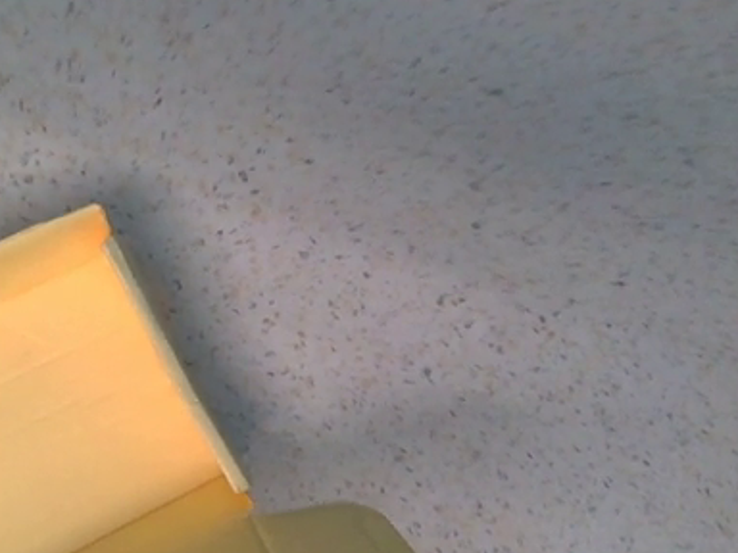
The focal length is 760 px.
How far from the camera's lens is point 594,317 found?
1.140 ft

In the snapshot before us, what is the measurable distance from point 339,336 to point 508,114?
4.99 inches

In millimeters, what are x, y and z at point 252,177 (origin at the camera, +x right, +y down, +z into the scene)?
(-48, -40, 311)

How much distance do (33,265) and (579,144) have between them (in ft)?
0.790

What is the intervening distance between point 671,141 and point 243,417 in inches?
9.36

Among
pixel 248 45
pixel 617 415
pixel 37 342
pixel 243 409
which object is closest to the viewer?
pixel 37 342

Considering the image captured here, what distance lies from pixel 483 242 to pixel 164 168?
13.9 cm

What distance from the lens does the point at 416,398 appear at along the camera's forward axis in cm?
31.9

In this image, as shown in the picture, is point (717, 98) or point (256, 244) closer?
point (256, 244)

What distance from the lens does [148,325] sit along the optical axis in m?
0.274

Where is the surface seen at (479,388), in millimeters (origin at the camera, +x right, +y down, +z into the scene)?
(47, 49, 327)

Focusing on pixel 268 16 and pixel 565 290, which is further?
pixel 565 290

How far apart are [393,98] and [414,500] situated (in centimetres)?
17.2

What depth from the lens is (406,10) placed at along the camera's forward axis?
13.39 inches

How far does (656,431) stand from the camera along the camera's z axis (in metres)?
0.349

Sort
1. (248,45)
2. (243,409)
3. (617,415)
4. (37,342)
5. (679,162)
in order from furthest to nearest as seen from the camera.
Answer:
(679,162) → (617,415) → (248,45) → (243,409) → (37,342)

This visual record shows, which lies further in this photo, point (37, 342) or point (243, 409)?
point (243, 409)

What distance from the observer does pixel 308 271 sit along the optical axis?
0.312 metres

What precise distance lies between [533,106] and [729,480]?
19.7cm

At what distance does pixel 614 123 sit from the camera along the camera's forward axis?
1.190 ft

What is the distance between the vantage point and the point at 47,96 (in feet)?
0.958

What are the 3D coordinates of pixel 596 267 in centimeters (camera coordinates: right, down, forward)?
(10.2, -0.3, 35.1)

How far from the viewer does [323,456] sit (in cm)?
30.4
